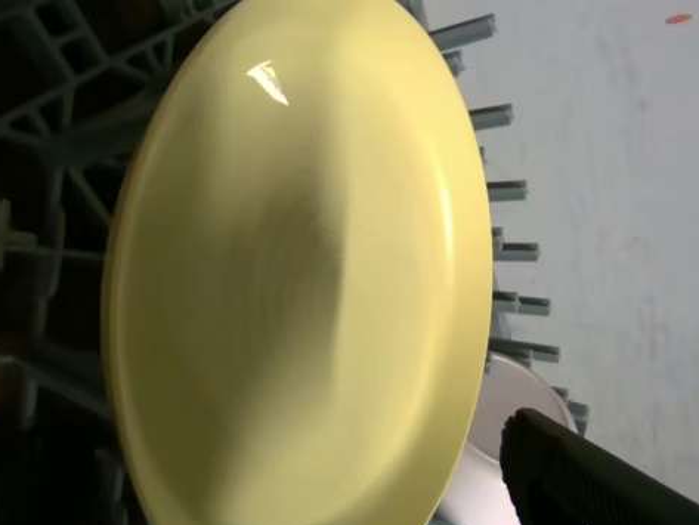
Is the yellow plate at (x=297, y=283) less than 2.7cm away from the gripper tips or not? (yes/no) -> No.
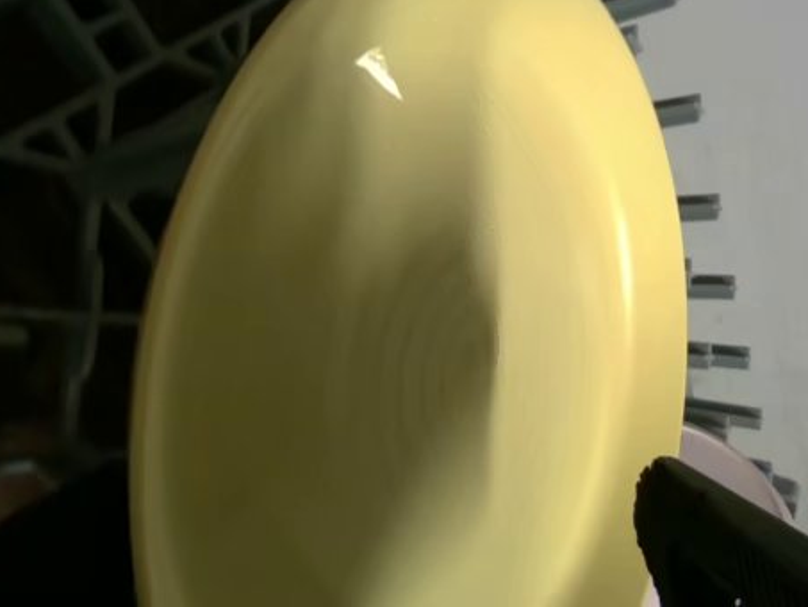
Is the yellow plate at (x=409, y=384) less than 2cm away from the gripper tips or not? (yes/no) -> No.
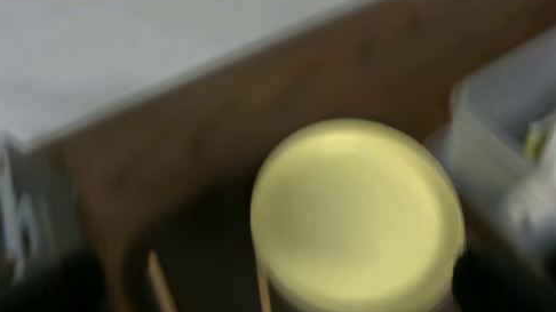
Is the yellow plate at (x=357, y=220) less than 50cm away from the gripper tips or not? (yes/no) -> Yes.
